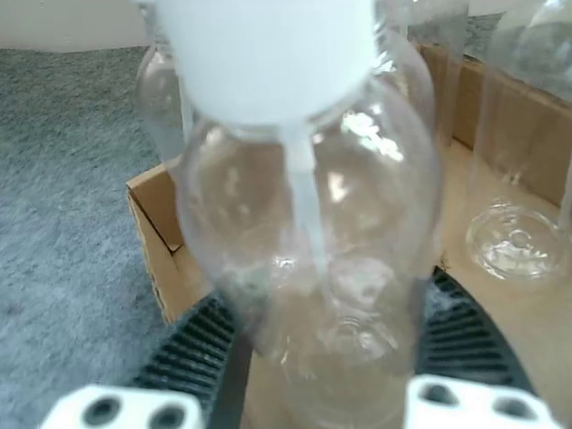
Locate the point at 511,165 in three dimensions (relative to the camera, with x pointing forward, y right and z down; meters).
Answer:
(0.173, 0.095, -0.020)

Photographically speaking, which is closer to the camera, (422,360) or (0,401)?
(422,360)

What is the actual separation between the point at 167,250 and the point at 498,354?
0.462ft

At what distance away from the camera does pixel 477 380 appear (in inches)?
3.12

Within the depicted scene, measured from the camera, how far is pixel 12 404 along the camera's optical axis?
15.9cm

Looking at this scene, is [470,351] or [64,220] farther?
[64,220]

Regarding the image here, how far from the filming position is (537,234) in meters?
0.162

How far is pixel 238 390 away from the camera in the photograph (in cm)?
10.1

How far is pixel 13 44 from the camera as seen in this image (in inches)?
16.24

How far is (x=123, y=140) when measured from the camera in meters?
0.270

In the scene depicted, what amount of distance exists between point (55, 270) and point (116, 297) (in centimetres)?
4.3

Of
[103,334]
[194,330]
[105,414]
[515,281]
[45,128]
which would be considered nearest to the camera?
[105,414]

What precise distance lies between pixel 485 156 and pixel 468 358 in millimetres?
126

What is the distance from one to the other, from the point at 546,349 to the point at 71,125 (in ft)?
1.014

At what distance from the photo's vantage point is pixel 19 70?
0.389m

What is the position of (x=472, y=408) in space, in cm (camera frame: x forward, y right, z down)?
(7.1, 3.2, 3.3)

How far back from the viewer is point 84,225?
0.724ft

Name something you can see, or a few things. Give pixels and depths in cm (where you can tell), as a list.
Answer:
- clear bottle (313, 224)
- box wall (160, 233): 18.2 cm
